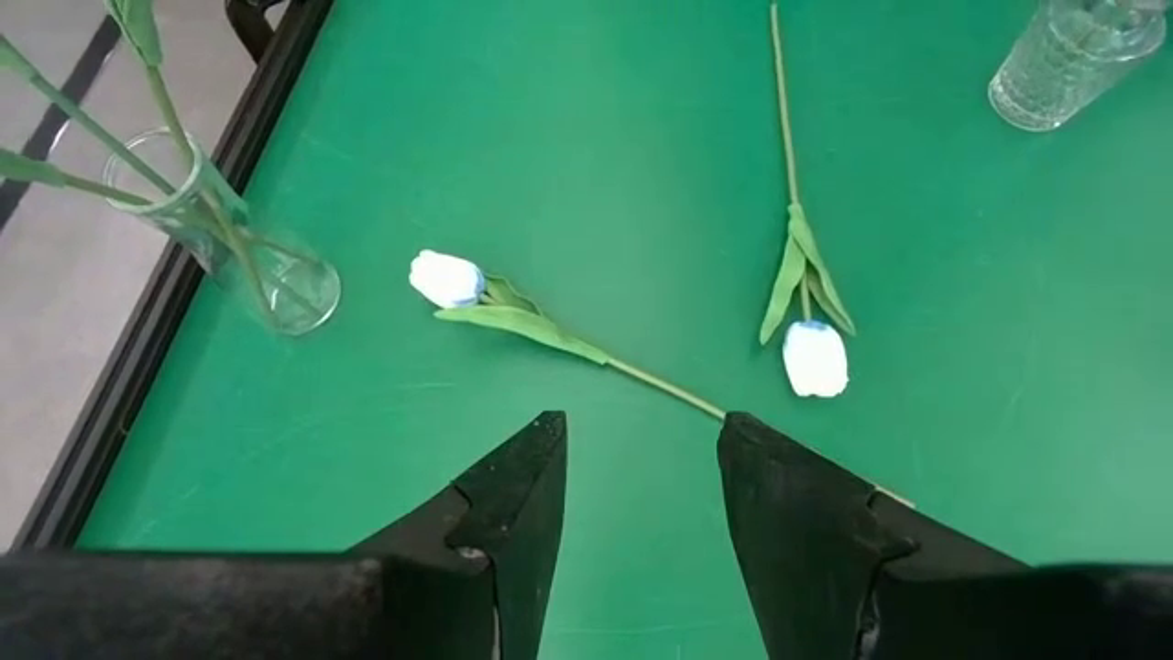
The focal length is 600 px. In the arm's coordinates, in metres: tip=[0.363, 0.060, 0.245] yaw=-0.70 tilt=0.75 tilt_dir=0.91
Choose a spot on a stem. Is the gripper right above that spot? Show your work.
Stem: pixel (620, 365)
Going straight down, the gripper lands at: (625, 540)
Gap right in the picture ≈ -0.001 m
Gap up in the picture ≈ 0.107 m
Picture right, in the arm's axes = (cos(yaw), sin(yaw)) = (cos(-0.70), sin(-0.70)) = (0.765, -0.644)
Picture up, in the arm's axes = (-sin(yaw), cos(yaw)) = (0.644, 0.765)
Move = gap right × picture right + gap up × picture up = -0.001 × (0.765, -0.644) + 0.107 × (0.644, 0.765) = (0.068, 0.082) m
Target = tip + move = (0.363, 0.060) + (0.068, 0.082) = (0.431, 0.142) m
Distance to move = √(0.068² + 0.082²) = 0.107 m
Lined up (within 0.02 m)? 0.107 ≥ 0.02, so no
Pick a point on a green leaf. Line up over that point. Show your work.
Green leaf: pixel (792, 268)
Going straight down, the gripper lands at: (625, 540)
Gap right in the picture ≈ 0.117 m
Gap up in the picture ≈ 0.173 m
Picture right, in the arm's axes = (cos(yaw), sin(yaw)) = (cos(-0.70), sin(-0.70)) = (0.765, -0.644)
Picture up, in the arm's axes = (-sin(yaw), cos(yaw)) = (0.644, 0.765)
Move = gap right × picture right + gap up × picture up = 0.117 × (0.765, -0.644) + 0.173 × (0.644, 0.765) = (0.201, 0.057) m
Target = tip + move = (0.363, 0.060) + (0.201, 0.057) = (0.564, 0.117) m
Distance to move = √(0.201² + 0.057²) = 0.209 m
Lined up to begin with (within 0.02 m)? 0.209 ≥ 0.02, so no
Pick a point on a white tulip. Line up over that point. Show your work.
White tulip: pixel (812, 347)
Going straight down, the gripper lands at: (625, 540)
Gap right in the picture ≈ 0.118 m
Gap up in the picture ≈ 0.111 m
Picture right, in the arm's axes = (cos(yaw), sin(yaw)) = (cos(-0.70), sin(-0.70)) = (0.765, -0.644)
Picture up, in the arm's axes = (-sin(yaw), cos(yaw)) = (0.644, 0.765)
Move = gap right × picture right + gap up × picture up = 0.118 × (0.765, -0.644) + 0.111 × (0.644, 0.765) = (0.162, 0.009) m
Target = tip + move = (0.363, 0.060) + (0.162, 0.009) = (0.525, 0.069) m
Distance to move = √(0.162² + 0.009²) = 0.162 m
Lined up to begin with (within 0.02 m)? 0.162 ≥ 0.02, so no
